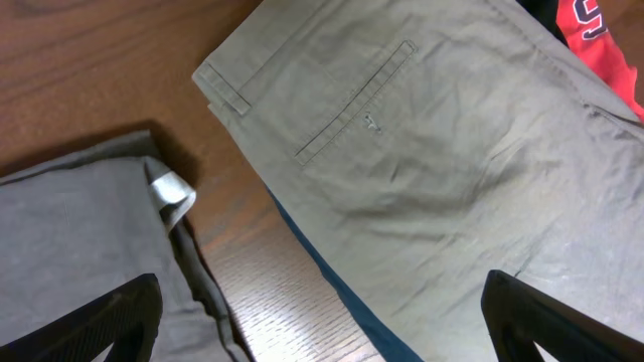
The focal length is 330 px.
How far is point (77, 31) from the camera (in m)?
0.268
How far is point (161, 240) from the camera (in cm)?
28.7
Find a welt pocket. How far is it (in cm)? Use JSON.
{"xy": [404, 51], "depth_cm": 27.1}
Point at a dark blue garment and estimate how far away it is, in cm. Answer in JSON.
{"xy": [389, 342], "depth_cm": 30.8}
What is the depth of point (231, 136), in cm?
26.5
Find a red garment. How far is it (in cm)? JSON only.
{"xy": [580, 21], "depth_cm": 31.8}
